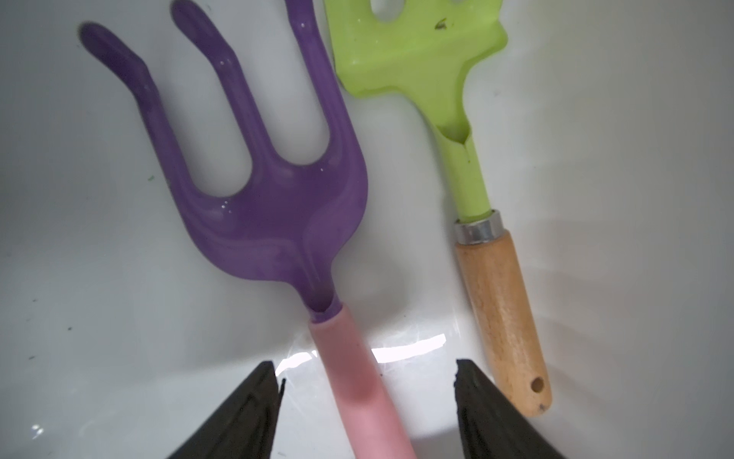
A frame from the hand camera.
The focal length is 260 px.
vertically in the picture, does the pink handle at 375,432 go down or up to reach the wooden handle at 490,266? up
What camera-frame translation would place the pink handle at 375,432 exactly where the purple fork at 271,233 is (left/right, up/down, forward/back)? Measure in cm. 4.0 to the left, 7.4 up, 0.4 back
Which direction, right or left, would a robot push the purple fork at 271,233 to get it to the wooden handle at 490,266? right
